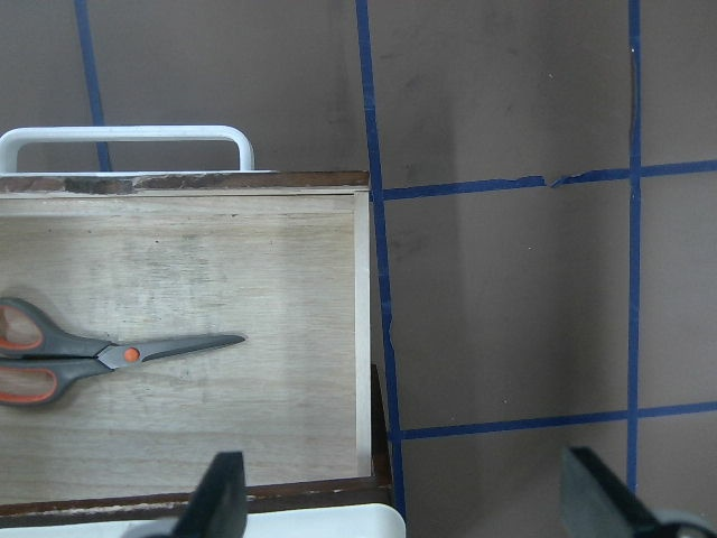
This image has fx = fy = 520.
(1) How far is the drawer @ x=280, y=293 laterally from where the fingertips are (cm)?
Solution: Just about 7.0 cm to the left.
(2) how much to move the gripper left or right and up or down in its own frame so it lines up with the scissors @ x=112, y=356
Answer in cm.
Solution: Move 18.8 cm to the left and 2.2 cm down.
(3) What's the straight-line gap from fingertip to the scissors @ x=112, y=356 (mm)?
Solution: Around 279 mm to the scissors @ x=112, y=356.
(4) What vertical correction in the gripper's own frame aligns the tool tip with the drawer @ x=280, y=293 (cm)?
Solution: The up/down offset of the drawer @ x=280, y=293 from the tool axis, in the end effector's frame, is 2.2 cm up.
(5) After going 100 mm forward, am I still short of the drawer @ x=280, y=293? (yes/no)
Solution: yes
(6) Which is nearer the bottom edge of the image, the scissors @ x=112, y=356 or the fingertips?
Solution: The fingertips are nearer the bottom of the image than the scissors @ x=112, y=356.
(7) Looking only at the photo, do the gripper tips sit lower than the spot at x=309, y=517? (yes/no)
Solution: No.
